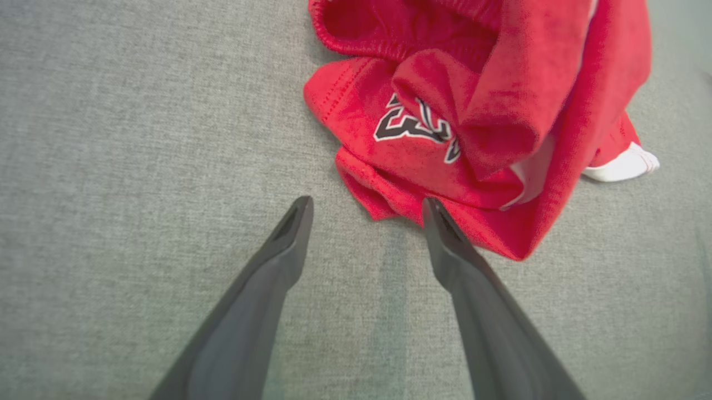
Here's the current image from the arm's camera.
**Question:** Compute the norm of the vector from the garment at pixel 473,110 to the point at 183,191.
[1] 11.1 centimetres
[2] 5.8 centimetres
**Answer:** [1]

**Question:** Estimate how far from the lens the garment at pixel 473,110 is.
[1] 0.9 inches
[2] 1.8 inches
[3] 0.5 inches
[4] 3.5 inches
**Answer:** [4]

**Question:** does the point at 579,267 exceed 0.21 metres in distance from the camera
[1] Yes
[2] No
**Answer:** [2]

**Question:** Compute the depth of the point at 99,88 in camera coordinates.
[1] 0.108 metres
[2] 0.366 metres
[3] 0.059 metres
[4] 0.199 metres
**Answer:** [1]

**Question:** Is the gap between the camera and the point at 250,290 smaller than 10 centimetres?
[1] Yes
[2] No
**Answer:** [1]

